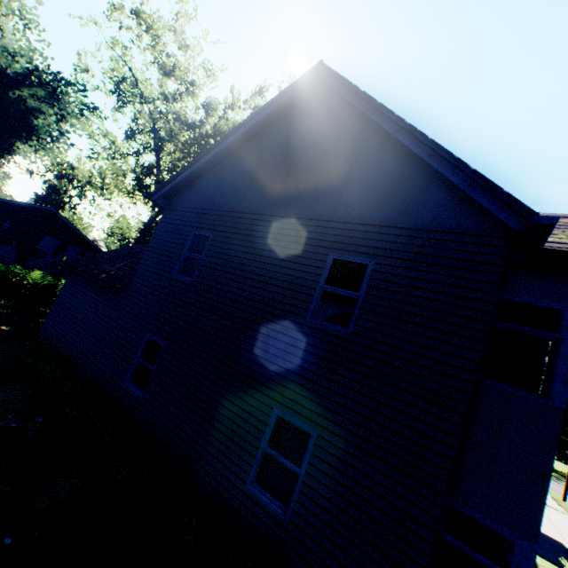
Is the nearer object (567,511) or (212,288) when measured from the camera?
(212,288)

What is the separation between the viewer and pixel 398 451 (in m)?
4.59

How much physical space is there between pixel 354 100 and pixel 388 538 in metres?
8.66

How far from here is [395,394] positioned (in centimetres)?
487

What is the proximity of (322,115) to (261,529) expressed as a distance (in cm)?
978

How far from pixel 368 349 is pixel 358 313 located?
71 cm

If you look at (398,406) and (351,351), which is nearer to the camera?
(398,406)

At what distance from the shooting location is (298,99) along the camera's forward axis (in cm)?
850

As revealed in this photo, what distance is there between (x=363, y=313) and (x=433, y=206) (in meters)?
2.53

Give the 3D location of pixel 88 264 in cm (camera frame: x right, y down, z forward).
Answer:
(-852, -83, 1236)

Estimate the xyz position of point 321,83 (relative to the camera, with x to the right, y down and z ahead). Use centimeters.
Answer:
(110, -582, 827)

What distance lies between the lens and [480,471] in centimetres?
443

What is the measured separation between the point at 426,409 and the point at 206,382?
4.84 meters

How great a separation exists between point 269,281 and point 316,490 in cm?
430

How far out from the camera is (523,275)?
196 inches

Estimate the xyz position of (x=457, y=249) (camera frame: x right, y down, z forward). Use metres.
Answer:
(3.13, -0.62, 5.13)

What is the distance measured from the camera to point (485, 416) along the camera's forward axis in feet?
15.1

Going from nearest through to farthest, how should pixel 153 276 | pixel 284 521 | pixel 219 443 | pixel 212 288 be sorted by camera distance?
pixel 284 521 → pixel 219 443 → pixel 212 288 → pixel 153 276

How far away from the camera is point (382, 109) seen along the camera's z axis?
6246 millimetres

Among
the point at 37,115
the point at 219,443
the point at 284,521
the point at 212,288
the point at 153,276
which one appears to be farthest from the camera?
the point at 37,115

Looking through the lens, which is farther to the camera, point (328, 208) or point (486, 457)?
point (328, 208)

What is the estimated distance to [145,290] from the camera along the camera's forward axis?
31.1 ft

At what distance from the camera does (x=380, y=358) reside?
204 inches
